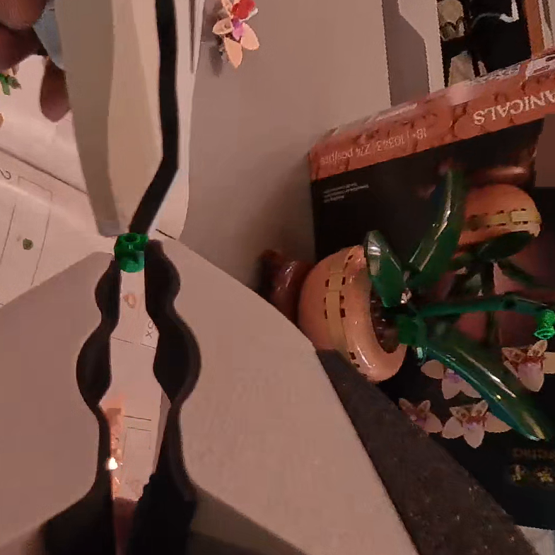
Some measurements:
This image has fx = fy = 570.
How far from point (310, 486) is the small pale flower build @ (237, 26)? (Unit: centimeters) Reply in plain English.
A string stretched from the small pale flower build @ (237, 26) to point (310, 486) would measure 35.2 centimeters.
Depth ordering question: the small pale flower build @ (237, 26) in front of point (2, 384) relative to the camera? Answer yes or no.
No.
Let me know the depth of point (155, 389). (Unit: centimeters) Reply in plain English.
Seen from the camera, point (155, 389) lies at a depth of 28.3 centimeters.
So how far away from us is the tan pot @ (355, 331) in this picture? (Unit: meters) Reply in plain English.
The distance between the lens and the tan pot @ (355, 331) is 0.329 meters.
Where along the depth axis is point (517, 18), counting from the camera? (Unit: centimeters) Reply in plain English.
Along the camera's viewing axis, point (517, 18) is 194.6 centimeters out.
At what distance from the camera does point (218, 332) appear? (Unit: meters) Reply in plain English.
Point (218, 332) lies at roughly 0.098 meters from the camera.
